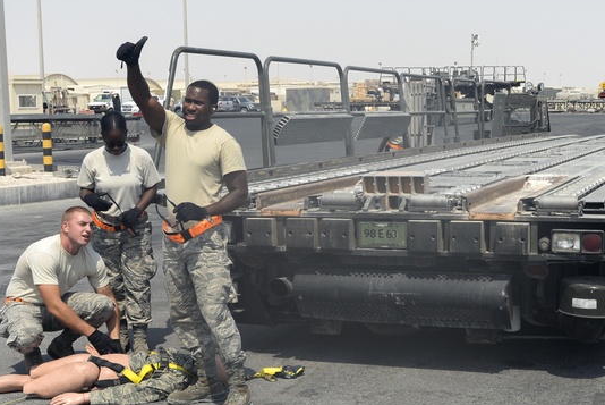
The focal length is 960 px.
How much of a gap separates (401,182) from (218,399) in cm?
181

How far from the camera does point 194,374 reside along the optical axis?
563 cm

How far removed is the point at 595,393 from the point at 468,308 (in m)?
0.86

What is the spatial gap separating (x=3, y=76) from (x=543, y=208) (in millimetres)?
15495

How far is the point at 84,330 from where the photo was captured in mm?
5941

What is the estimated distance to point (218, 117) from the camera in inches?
310

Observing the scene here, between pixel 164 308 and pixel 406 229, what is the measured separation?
10.0 ft

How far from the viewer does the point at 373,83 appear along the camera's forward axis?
49.4 feet

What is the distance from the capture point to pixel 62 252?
6.07 meters

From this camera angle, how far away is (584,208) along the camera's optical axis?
214 inches

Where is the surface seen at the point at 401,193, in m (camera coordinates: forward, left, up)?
(6.04, -0.62, 0.06)

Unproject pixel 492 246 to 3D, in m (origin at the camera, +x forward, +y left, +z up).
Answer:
(5.55, -1.09, -0.25)

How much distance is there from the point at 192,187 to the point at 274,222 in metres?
0.93

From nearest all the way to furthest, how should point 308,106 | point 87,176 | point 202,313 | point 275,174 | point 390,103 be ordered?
point 202,313
point 87,176
point 275,174
point 308,106
point 390,103

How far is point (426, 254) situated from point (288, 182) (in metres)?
2.18

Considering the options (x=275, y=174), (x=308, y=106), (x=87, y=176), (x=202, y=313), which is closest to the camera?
(x=202, y=313)

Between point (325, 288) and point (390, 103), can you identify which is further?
point (390, 103)

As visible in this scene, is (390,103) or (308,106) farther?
(390,103)

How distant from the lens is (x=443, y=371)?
5.99m

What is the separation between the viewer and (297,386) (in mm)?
5757

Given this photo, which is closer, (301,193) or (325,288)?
(325,288)

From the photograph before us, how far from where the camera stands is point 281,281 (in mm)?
6162

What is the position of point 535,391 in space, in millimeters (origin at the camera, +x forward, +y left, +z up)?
(5577, -1339, -1089)
